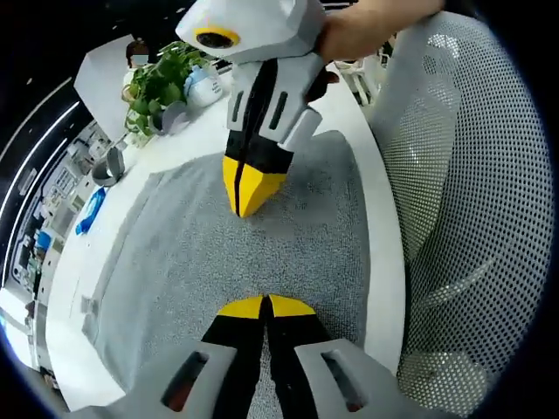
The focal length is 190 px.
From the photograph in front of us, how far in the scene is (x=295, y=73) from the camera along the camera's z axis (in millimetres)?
88

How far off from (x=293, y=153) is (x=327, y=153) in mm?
91

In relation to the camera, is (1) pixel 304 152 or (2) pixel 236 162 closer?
(2) pixel 236 162

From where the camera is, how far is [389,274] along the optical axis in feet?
0.35

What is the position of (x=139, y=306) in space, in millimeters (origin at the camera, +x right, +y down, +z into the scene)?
(-147, 105, 146)

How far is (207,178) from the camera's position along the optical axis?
9.33 inches

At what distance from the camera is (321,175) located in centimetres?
17.9

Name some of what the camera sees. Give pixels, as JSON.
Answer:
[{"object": "mesh chair", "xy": [463, 201]}]

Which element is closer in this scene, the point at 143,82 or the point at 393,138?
the point at 393,138

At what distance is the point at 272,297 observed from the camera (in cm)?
10.2

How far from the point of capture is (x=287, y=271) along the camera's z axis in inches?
5.16

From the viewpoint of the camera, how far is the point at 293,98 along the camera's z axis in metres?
0.09

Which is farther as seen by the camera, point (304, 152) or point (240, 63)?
point (304, 152)

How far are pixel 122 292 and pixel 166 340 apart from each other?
4.37 inches

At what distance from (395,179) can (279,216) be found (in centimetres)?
12.9

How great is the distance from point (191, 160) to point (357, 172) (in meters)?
0.26

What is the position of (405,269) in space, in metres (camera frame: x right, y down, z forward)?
(0.103, 0.044, 0.110)

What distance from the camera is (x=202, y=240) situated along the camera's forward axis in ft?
0.57
